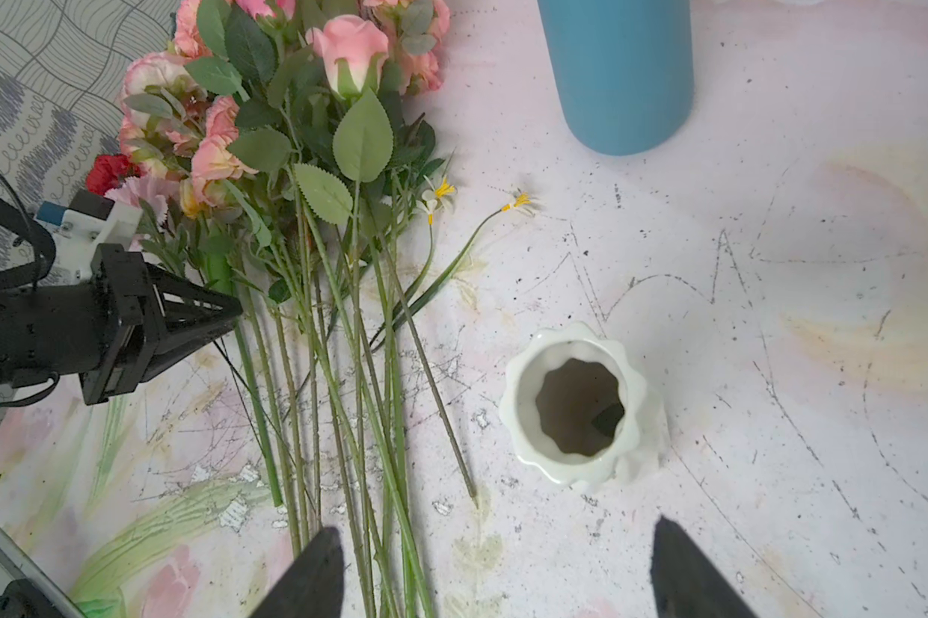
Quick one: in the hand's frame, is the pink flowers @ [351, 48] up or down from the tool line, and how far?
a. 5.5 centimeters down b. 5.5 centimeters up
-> b. 5.5 centimeters up
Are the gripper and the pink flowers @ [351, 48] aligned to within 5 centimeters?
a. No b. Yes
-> a. No
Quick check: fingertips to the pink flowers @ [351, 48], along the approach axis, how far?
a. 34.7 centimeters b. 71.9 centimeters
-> a. 34.7 centimeters
